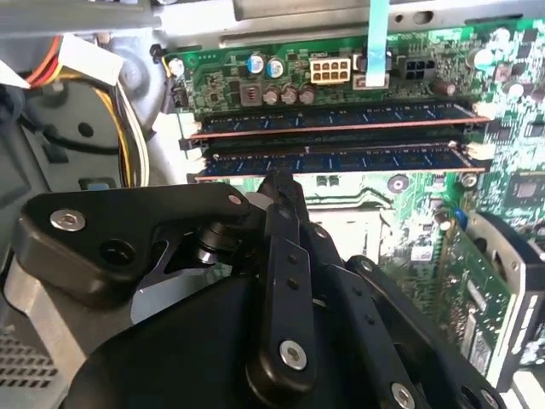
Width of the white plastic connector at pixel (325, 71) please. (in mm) 11
